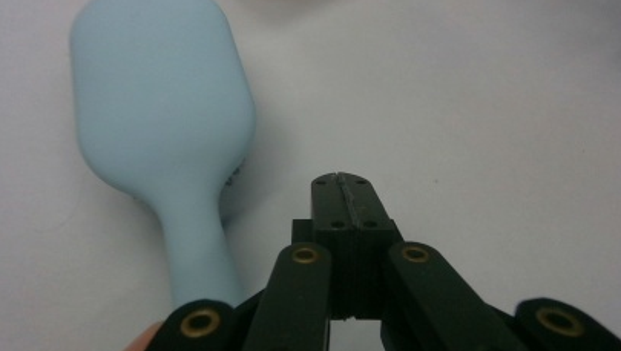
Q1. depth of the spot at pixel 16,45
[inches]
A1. 7.9 inches

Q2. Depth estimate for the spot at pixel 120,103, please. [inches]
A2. 5.2 inches

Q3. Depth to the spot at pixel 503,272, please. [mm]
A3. 147 millimetres

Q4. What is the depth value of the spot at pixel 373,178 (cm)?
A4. 16.8 centimetres

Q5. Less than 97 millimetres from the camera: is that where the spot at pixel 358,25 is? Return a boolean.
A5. false

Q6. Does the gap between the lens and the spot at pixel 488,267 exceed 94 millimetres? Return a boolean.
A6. true

